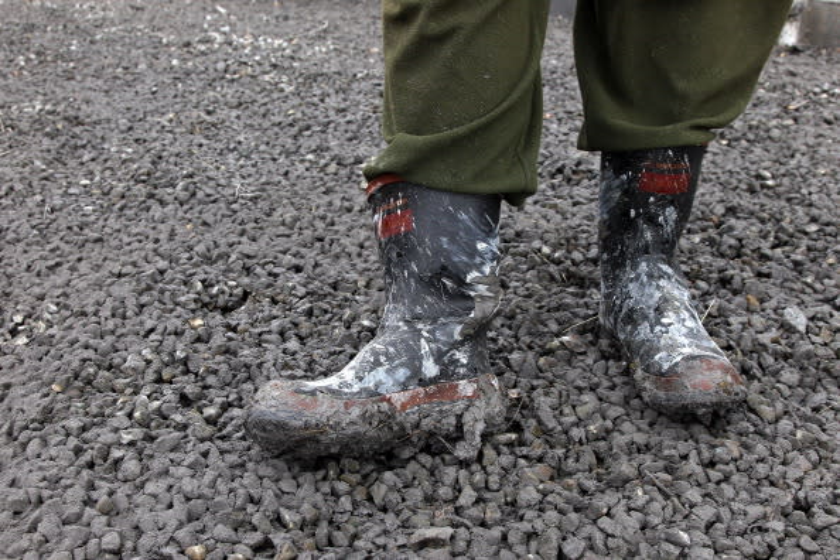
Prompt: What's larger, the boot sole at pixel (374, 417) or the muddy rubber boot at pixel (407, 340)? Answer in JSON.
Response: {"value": "muddy rubber boot"}

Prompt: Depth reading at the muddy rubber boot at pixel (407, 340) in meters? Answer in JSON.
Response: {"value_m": 1.53}

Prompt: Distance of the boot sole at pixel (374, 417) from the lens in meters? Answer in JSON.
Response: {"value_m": 1.48}

